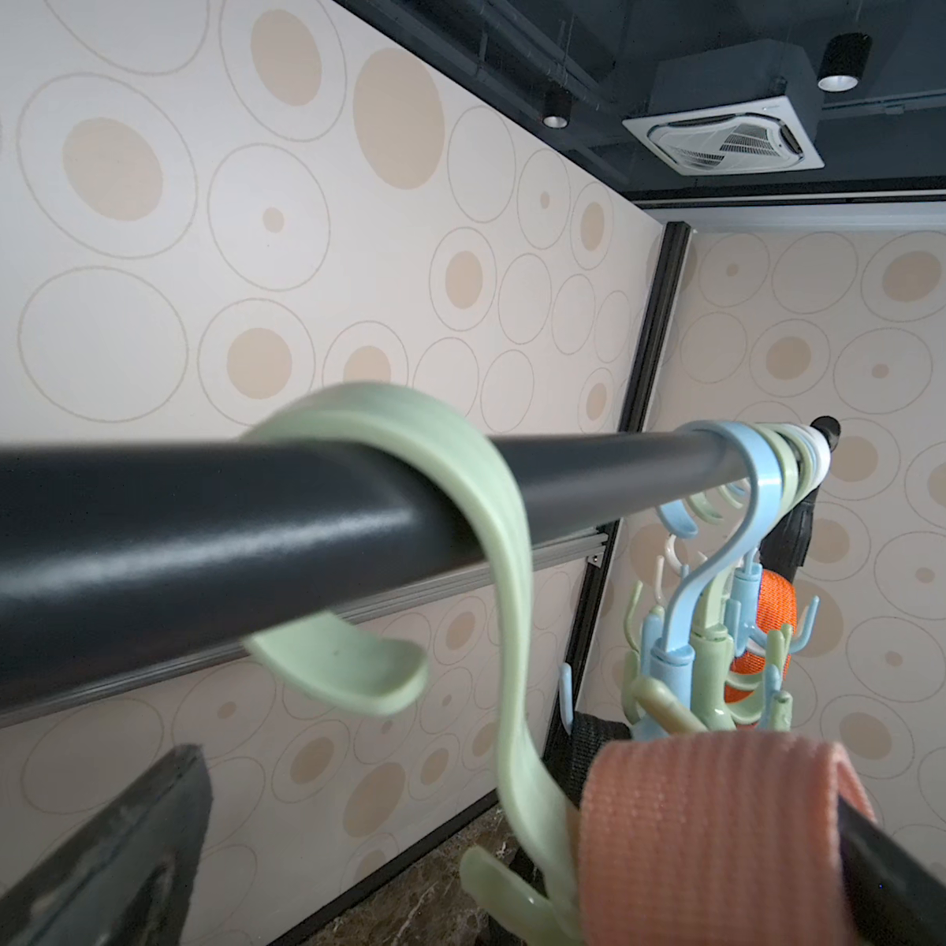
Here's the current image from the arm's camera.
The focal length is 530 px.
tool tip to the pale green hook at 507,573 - 4.1 centimetres
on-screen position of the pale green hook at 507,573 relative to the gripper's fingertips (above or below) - above
